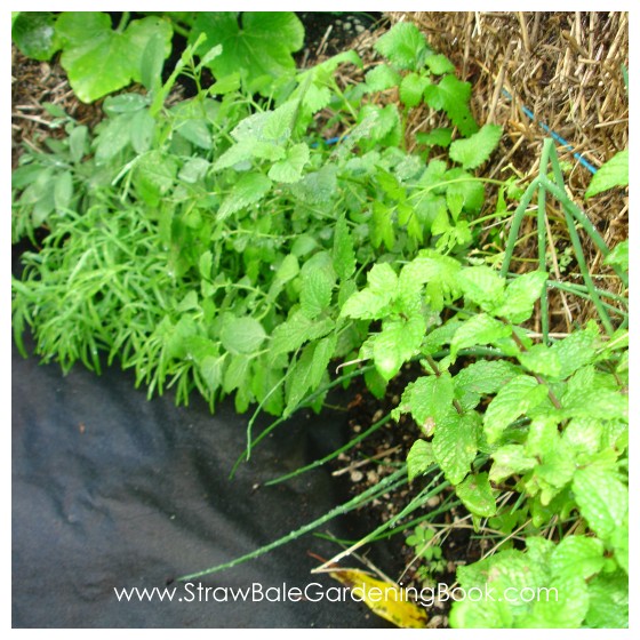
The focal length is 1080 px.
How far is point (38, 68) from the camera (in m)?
1.485
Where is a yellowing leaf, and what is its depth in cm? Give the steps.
Location: (383, 598)
Edge pixels: (330, 572), (425, 624)
Size in pixels = √((425 - 330)² + (624 - 572)²) = 108 px
True size ≈ 10.8 cm
Depth = focal length · true size / size in pixels = 1080 · 10.8 / 108 = 108.0 cm
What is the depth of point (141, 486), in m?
1.228
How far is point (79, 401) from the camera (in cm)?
131.3
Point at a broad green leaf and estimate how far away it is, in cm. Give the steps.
Location: (105, 50)
Edge pixels: (61, 62), (172, 34)
Size in pixels = √((172 - 61)² + (62 - 34)²) = 114 px
True size ≈ 14.6 cm
Depth = focal length · true size / size in pixels = 1080 · 14.6 / 114 = 138.3 cm
